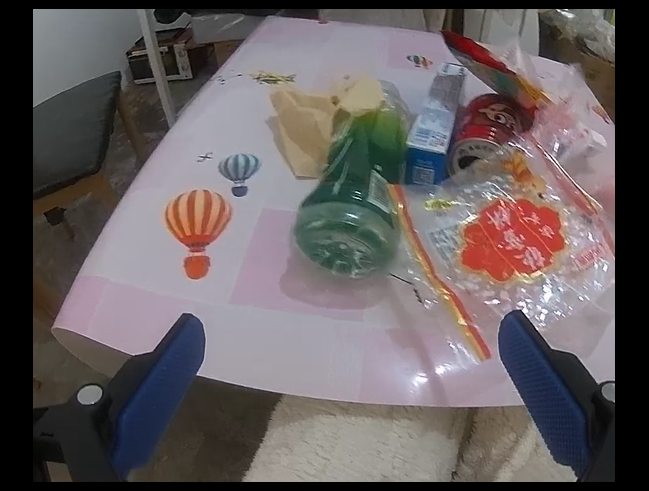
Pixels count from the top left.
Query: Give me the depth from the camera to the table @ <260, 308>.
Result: 256 millimeters
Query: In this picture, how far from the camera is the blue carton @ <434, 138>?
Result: 301 millimeters
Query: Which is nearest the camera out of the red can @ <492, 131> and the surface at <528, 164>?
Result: the surface at <528, 164>
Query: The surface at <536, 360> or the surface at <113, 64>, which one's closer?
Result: the surface at <536, 360>
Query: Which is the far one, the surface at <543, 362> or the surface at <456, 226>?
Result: the surface at <456, 226>
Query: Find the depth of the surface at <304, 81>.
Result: 477 millimeters
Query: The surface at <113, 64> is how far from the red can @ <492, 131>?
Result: 1752 millimeters
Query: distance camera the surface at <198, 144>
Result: 383 millimeters
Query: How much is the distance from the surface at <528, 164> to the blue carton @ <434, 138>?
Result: 89 millimeters
